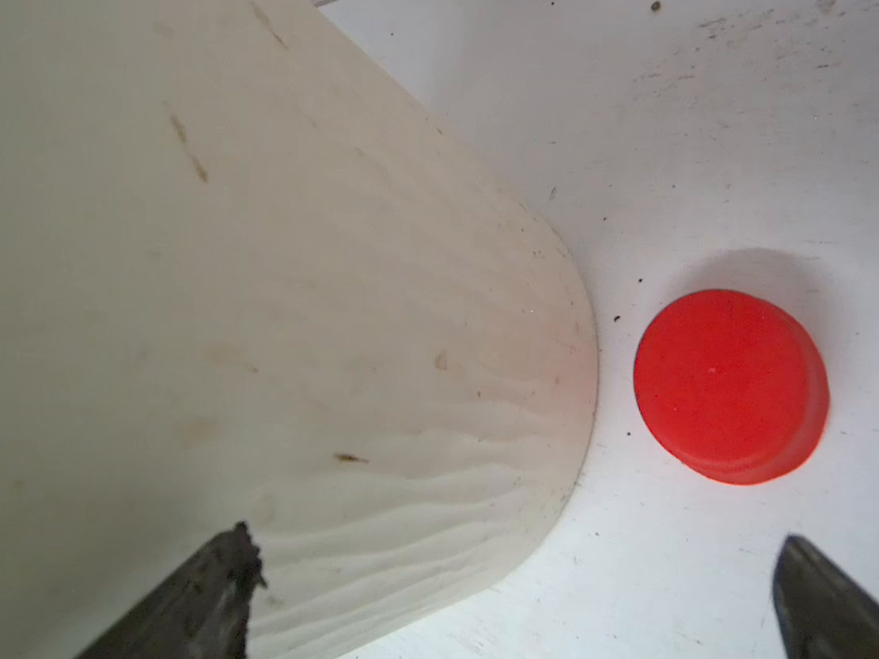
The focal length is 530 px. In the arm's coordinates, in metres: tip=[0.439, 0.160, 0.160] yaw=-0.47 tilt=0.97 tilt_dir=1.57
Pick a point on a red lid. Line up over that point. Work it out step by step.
Red lid: pixel (730, 379)
Spot straight below the gripper: (715, 520)
Error right in the image ≈ 0.018 m
Error up in the image ≈ 0.048 m
Image right, in the arm's axes = (cos(yaw), sin(yaw)) = (cos(-0.47), sin(-0.47)) = (0.892, -0.453)
Image up, in the arm's axes = (-sin(yaw), cos(yaw)) = (0.453, 0.892)
Move = error right · image right + error up · image up = 0.018 · (0.892, -0.453) + 0.048 · (0.453, 0.892) = (0.038, 0.035) m
Target = tip + move = (0.439, 0.160) + (0.038, 0.035) = (0.477, 0.195) m
Distance to move = √(0.038² + 0.035²) = 0.052 m
Lined up before the move (within 0.02 m)? 0.052 ≥ 0.02, so no
